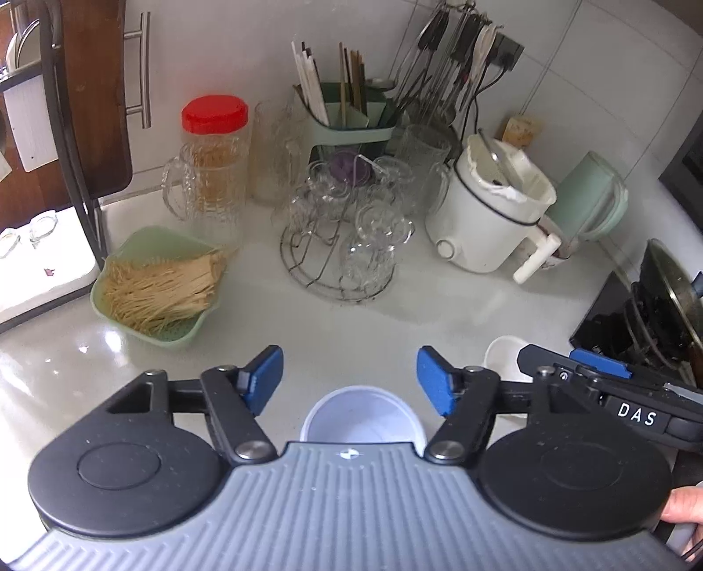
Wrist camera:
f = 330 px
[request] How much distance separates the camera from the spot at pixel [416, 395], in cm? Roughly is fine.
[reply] 38 cm
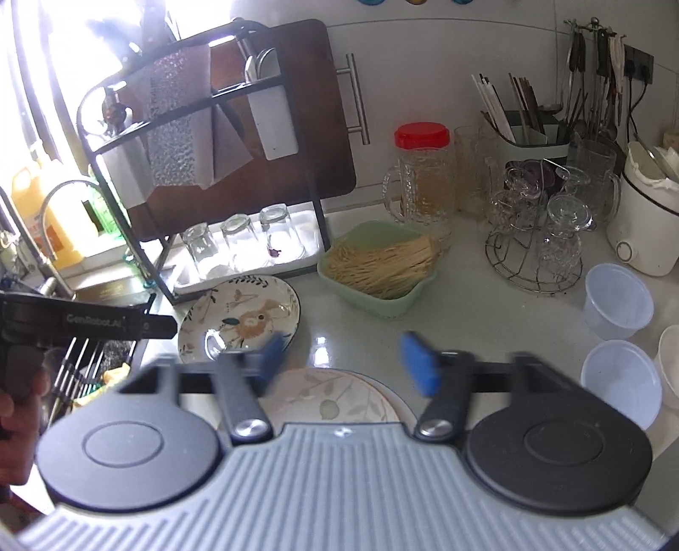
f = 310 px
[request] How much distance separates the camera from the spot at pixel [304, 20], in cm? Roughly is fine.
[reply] 38 cm
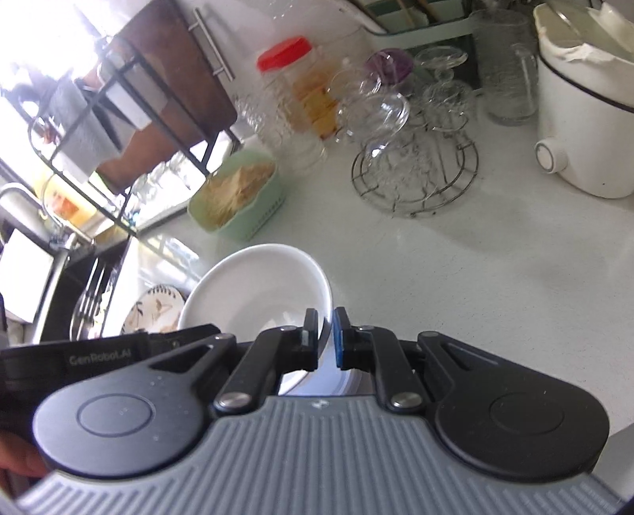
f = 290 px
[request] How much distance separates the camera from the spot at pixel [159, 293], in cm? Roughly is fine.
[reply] 38 cm
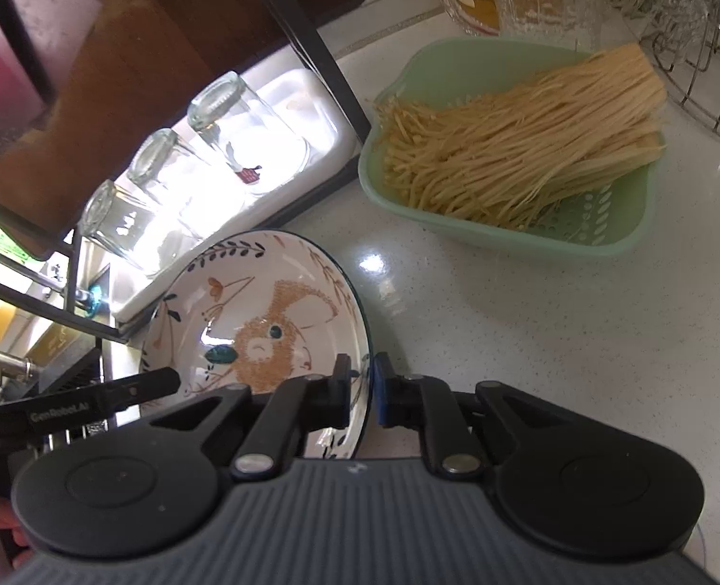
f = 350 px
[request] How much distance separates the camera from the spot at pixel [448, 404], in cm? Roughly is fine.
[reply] 8 cm
